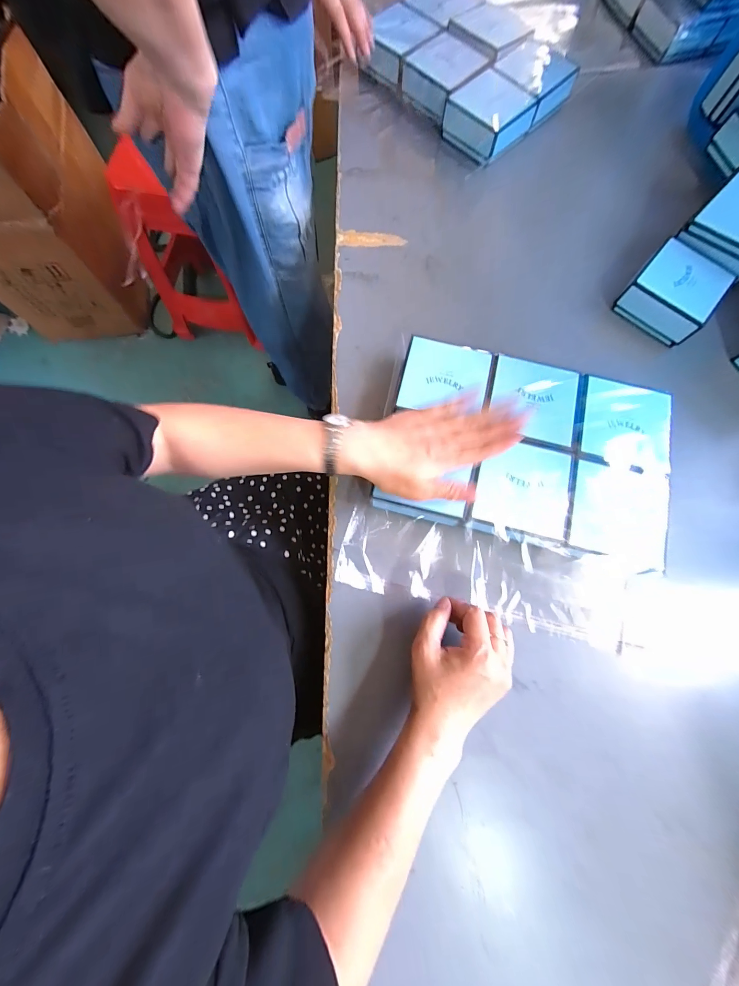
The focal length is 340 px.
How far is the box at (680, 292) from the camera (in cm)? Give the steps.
Endpoints: (700, 254), (646, 333)
True size ≈ 12.7 cm
Size in pixels = √((700 − 646)² + (333 − 254)²) = 96 px
Distance from the camera = focal length × true size ÷ size in pixels = 340 × 12.7 ÷ 96 = 45.0 cm
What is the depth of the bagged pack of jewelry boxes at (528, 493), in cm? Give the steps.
Endpoints: (396, 407), (670, 475)
True size ≈ 31.6 cm
Size in pixels = √((670 − 396)² + (475 − 407)²) = 282 px
Distance from the camera = focal length × true size ÷ size in pixels = 340 × 31.6 ÷ 282 = 38.1 cm
